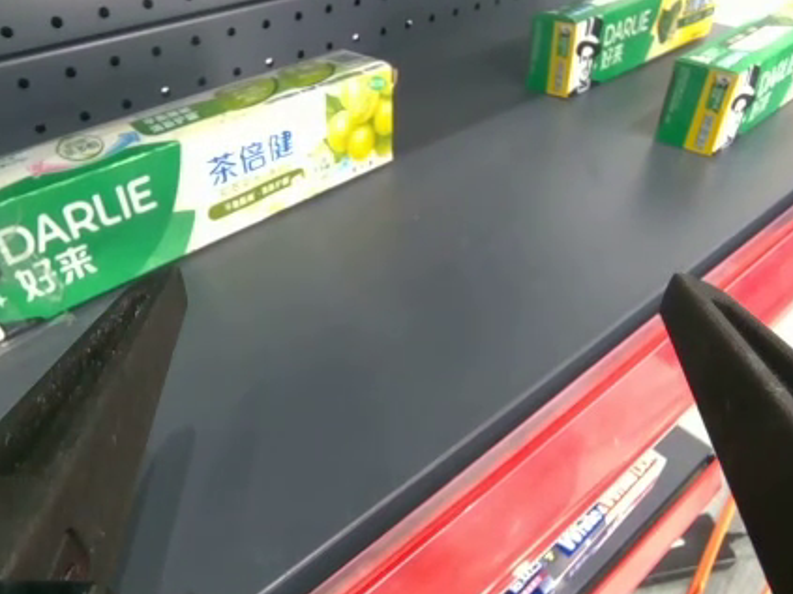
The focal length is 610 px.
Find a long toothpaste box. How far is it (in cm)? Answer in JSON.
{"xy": [747, 72], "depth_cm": 31.8}
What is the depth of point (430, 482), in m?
0.184
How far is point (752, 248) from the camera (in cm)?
28.6
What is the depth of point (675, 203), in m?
0.300
